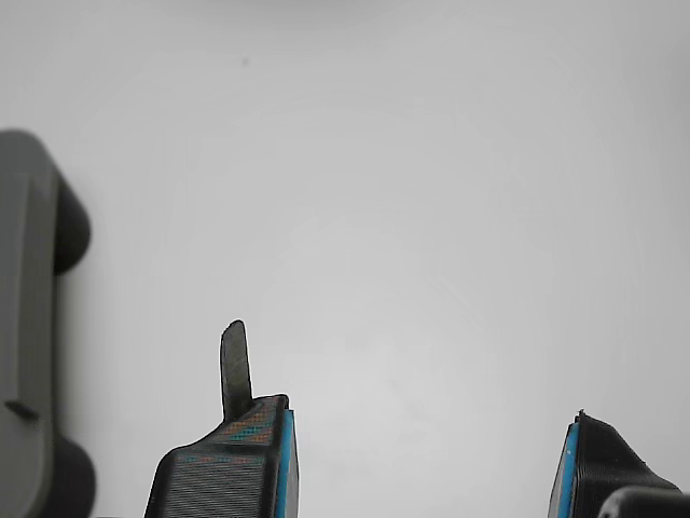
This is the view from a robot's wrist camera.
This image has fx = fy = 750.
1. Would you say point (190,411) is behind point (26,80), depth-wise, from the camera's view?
No
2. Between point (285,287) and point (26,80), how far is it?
Approx. 20 centimetres
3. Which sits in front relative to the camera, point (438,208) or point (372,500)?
Point (372,500)
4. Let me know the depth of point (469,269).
Approx. 30 centimetres
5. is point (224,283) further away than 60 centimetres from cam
No
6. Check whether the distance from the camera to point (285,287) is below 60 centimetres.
Yes
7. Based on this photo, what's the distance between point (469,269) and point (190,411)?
Approx. 13 centimetres
